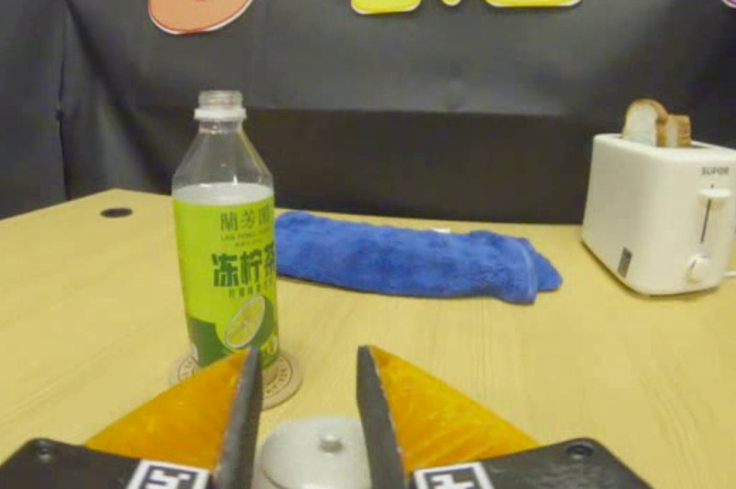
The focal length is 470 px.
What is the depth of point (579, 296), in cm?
39.9
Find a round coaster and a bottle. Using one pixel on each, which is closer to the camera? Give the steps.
Round coaster: pixel (283, 375), depth ≈ 30.5 cm
Bottle: pixel (220, 180), depth ≈ 23.6 cm
Comparison: 23.6 < 30.5
Answer: bottle
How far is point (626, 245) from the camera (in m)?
0.405
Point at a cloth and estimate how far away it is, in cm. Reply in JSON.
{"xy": [371, 257], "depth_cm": 51.3}
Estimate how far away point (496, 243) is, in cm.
52.9
